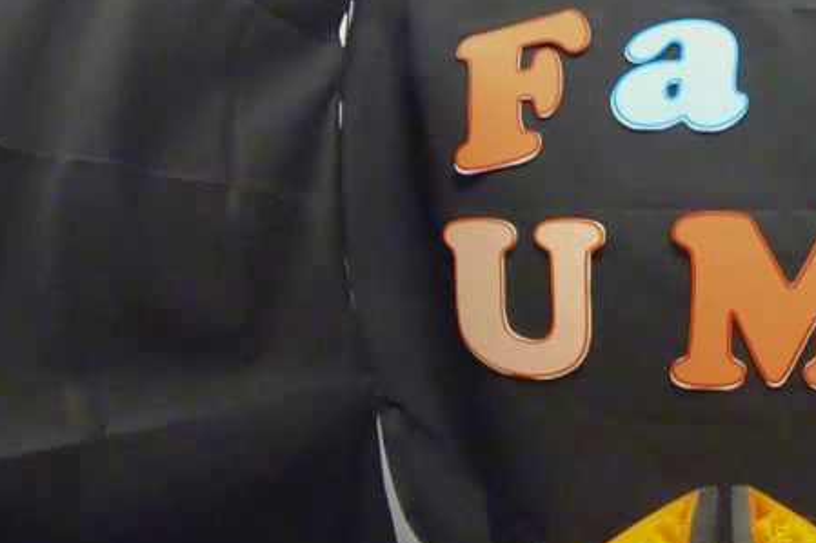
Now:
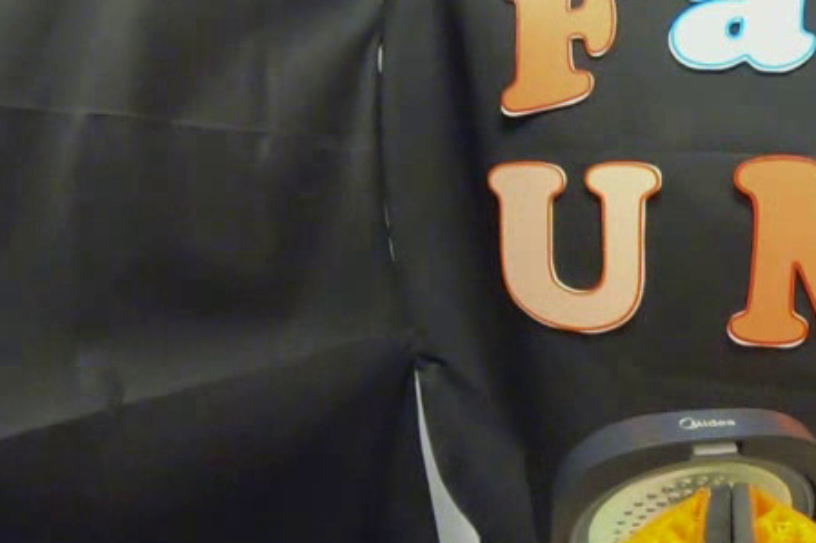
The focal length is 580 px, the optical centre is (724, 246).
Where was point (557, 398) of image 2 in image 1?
[512, 442]
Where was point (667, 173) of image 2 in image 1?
[610, 229]
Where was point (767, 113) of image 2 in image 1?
[704, 170]
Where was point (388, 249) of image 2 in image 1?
[349, 298]
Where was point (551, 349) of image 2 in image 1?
[505, 395]
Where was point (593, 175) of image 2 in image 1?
[541, 231]
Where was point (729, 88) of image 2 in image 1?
[668, 147]
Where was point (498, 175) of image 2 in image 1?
[453, 230]
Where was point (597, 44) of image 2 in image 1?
[544, 105]
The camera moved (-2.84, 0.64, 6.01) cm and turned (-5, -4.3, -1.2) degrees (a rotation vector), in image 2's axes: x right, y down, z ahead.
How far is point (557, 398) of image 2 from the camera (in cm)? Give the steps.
In image 1: (512, 442)
Lens distortion: too large to triangulate
Estimated depth ~ 97.5 cm
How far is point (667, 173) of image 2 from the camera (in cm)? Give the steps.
In image 1: (610, 229)
Lens distortion: too large to triangulate
Estimated depth ~ 89.3 cm
